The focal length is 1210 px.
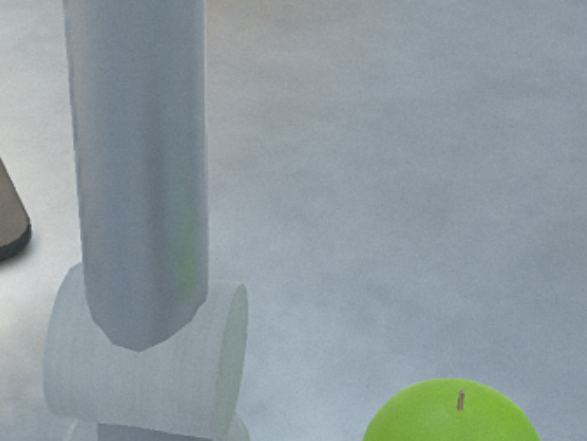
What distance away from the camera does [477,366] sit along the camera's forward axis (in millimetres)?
662

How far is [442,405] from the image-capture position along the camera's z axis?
528mm

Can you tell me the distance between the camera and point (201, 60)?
0.442 meters

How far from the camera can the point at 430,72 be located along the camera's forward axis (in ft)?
3.039

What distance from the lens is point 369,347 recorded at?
673mm

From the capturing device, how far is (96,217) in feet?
1.531

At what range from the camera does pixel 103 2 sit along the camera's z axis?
16.19 inches
